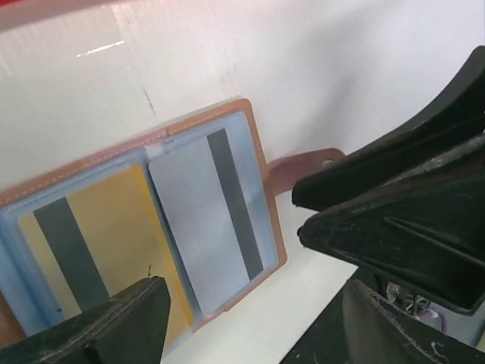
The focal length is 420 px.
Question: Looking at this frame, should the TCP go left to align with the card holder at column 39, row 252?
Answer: Yes.

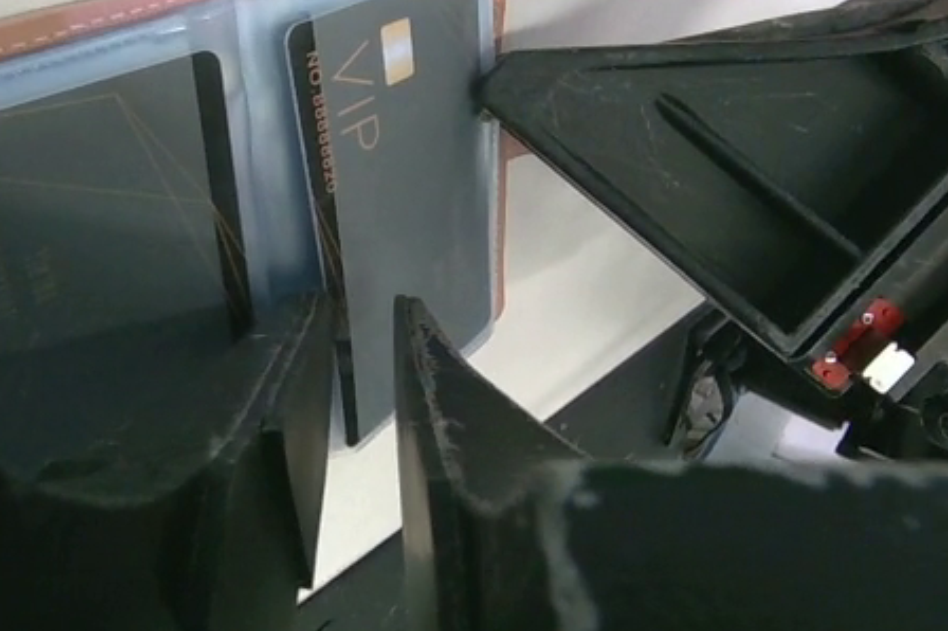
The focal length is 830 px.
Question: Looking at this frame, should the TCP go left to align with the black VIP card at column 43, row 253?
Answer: Yes.

